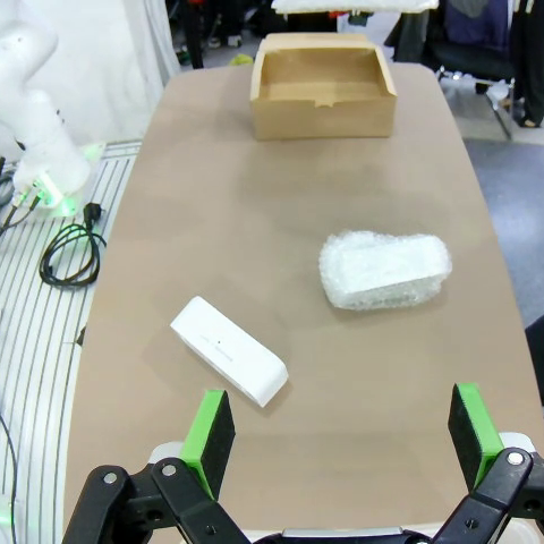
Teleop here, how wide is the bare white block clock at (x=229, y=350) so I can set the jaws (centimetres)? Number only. 5.2
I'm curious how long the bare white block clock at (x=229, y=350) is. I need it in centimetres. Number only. 13.9
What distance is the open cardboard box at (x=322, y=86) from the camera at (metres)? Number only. 0.785
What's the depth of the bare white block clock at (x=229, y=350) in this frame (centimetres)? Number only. 41.7
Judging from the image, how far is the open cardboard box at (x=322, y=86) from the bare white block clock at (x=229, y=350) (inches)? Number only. 23.8
